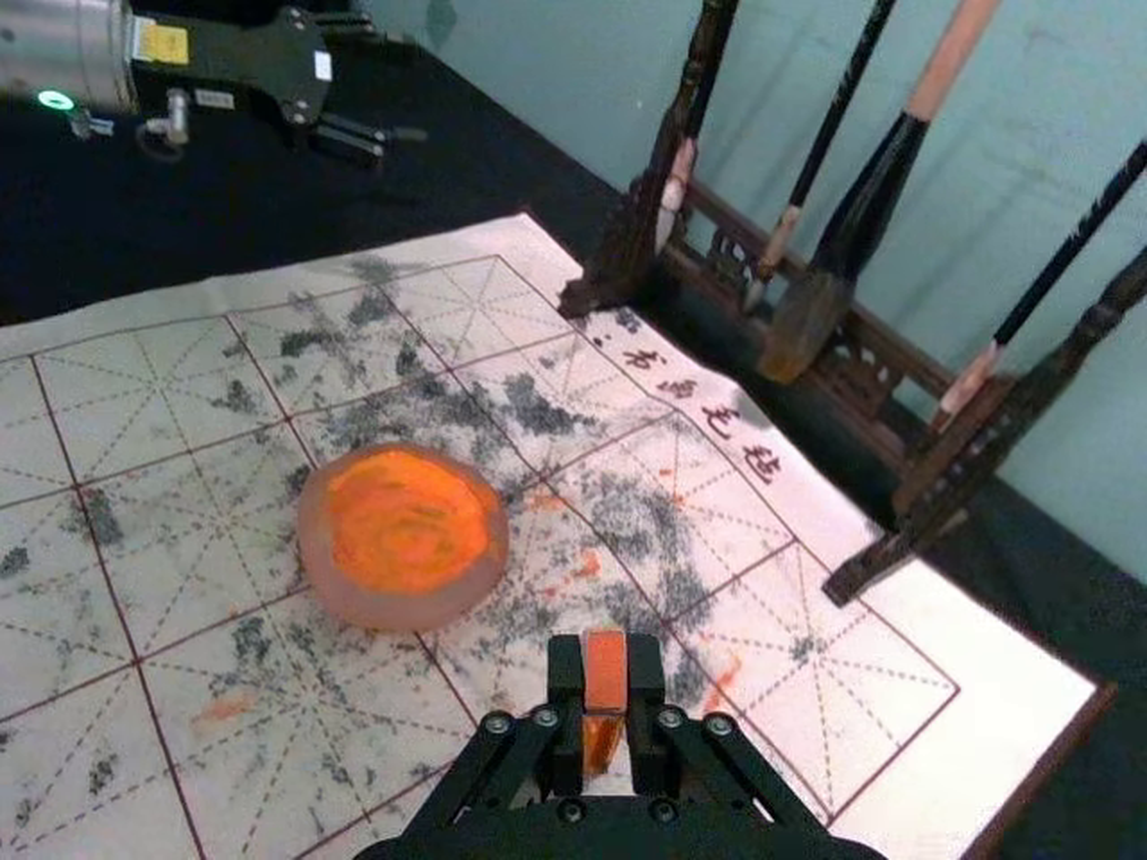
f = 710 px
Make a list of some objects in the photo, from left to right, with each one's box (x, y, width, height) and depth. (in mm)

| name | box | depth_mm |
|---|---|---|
| white calligraphy mat | [0, 215, 1097, 643] | 269 |
| bowl of orange paint | [298, 443, 211, 188] | 319 |
| wooden brush stand | [559, 0, 497, 606] | 359 |
| calligraphy brush | [654, 14, 79, 242] | 415 |
| calligraphy brush | [758, 0, 242, 383] | 338 |

